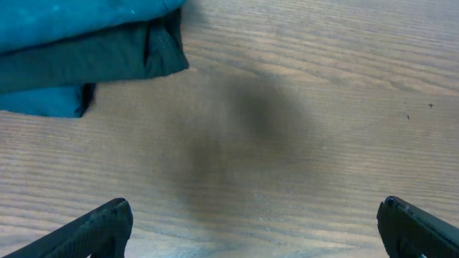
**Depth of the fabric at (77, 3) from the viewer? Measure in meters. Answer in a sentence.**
The fabric at (77, 3) appears at a camera distance of 0.205 m.

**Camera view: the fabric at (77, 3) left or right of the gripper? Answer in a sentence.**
To reach the fabric at (77, 3), the hand has to go left.

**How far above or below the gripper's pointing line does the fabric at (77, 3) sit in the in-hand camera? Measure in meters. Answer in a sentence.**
In the gripper frame, the fabric at (77, 3)'s up/down displacement from the approach line is 0.063 m up.

